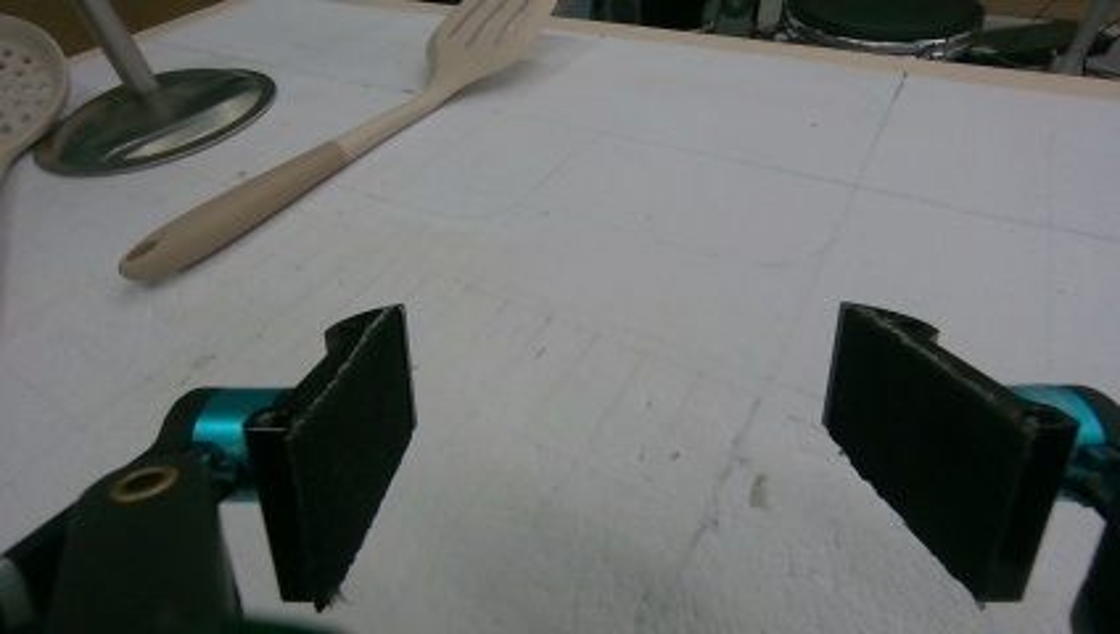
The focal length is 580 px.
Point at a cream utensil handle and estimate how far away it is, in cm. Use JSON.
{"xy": [212, 225], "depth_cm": 25.6}
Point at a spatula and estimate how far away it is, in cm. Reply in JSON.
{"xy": [487, 33], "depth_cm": 36.3}
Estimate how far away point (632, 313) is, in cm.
21.3
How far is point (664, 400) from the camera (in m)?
0.184
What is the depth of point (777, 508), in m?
0.155
